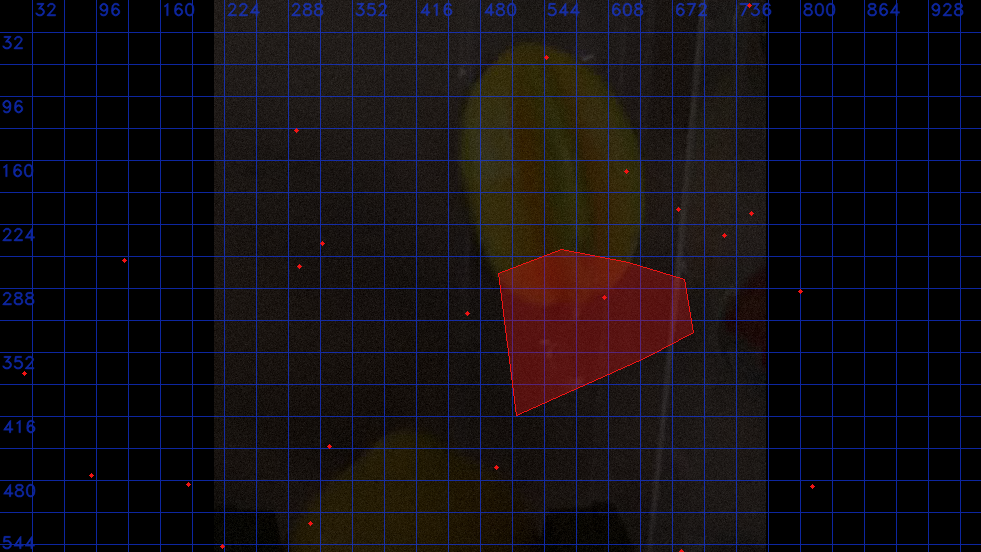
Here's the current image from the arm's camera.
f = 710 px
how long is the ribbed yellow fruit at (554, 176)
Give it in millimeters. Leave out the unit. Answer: 100
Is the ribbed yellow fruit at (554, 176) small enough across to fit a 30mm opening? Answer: nope
